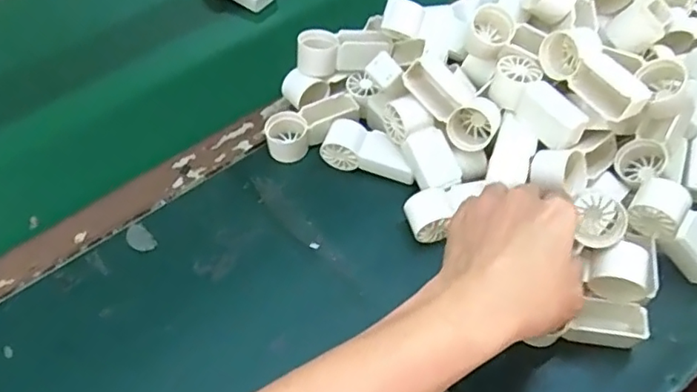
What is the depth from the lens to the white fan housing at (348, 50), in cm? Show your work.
Opposite edges: (297, 45), (390, 48)
Real span parallel to the image plane ≈ 9.2 cm
Apparent span = sqrt((390 - 297)^2 + (48 - 45)^2) = 93 px
Focal length ≈ 590 px
Distance from the camera = focal length * real span / apparent span = 590 * 9.2 / 93 = 58.4 cm
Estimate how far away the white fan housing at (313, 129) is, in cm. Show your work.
Opposite edges: (266, 144), (359, 113)
Real span parallel to the image plane ≈ 9.5 cm
Apparent span = sqrt((359 - 266)^2 + (144 - 113)^2) = 98 px
Distance from the camera = focal length * real span / apparent span = 590 * 9.5 / 98 = 57.2 cm
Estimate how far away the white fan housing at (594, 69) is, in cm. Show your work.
Opposite edges: (549, 33), (633, 116)
Real span parallel to the image plane ≈ 9.7 cm
Apparent span = sqrt((633 - 549)^2 + (116 - 33)^2) = 118 px
Distance from the camera = focal length * real span / apparent span = 590 * 9.7 / 118 = 48.5 cm
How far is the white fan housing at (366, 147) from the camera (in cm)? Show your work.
Opposite edges: (319, 153), (412, 173)
Real span parallel to the image plane ≈ 9.0 cm
Apparent span = sqrt((412 - 319)^2 + (173 - 153)^2) = 95 px
Distance from the camera = focal length * real span / apparent span = 590 * 9.0 / 95 = 55.9 cm
